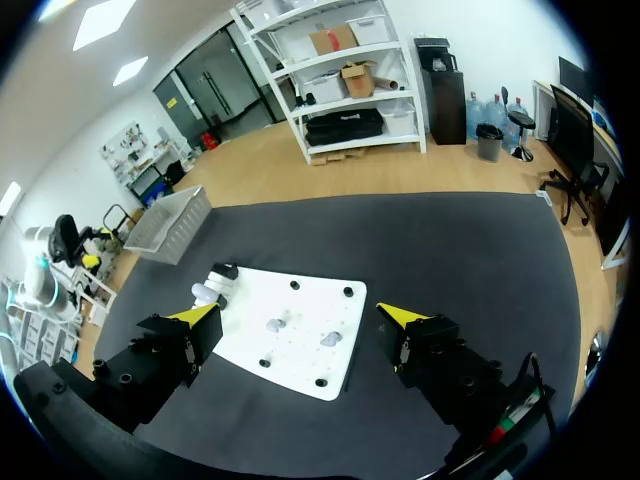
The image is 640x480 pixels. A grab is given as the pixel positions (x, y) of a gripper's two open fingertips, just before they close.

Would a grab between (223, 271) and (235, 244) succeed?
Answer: No

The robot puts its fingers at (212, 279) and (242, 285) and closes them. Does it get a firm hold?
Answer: No

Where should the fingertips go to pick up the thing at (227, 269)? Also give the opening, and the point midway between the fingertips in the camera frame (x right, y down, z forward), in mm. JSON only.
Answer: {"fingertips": [[214, 275], [244, 280]], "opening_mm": 83, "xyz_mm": [-143, 81, 367]}

